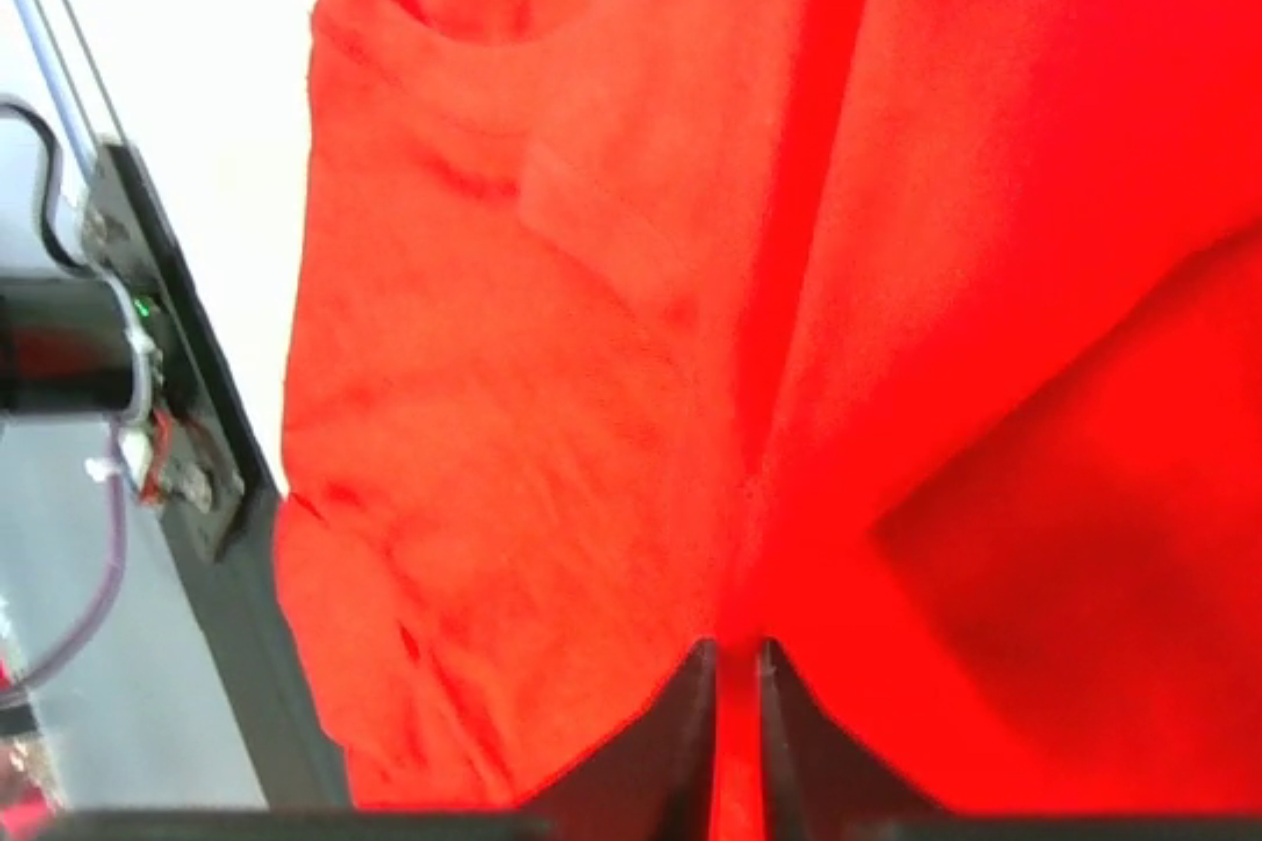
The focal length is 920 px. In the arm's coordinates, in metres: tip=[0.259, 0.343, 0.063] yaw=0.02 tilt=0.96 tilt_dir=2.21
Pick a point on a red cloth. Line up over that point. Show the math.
Red cloth: at (1000, 342)
Where the gripper would land: (816, 631)
Gap right in the picture ≈ 0.033 m
Gap up in the picture ≈ 0.050 m
Picture right, in the arm's axes = (cos(yaw), sin(yaw)) = (cos(0.02), sin(0.02)) = (1.000, 0.020)
Picture up, in the arm's axes = (-sin(yaw), cos(yaw)) = (-0.020, 1.000)
Move = gap right · picture right + gap up · picture up = 0.033 · (1.000, 0.020) + 0.050 · (-0.020, 1.000) = (0.032, 0.051) m
Goal = tip + move = (0.259, 0.343) + (0.032, 0.051) = (0.291, 0.394) m
Length of the move = √(0.032² + 0.051²) = 0.060 m
Lined up already (within 0.02 m)? 0.060 ≥ 0.02, so no
